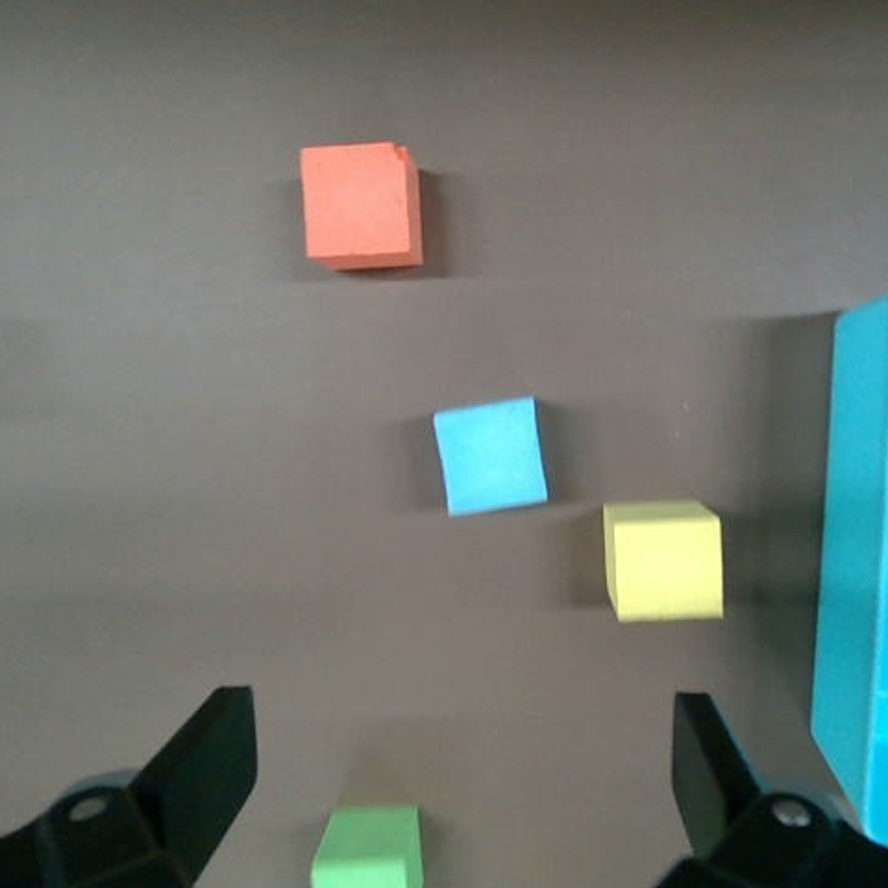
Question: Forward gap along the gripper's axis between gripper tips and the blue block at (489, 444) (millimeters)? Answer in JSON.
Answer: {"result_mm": 263}

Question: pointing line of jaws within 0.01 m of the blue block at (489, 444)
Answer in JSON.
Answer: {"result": false}

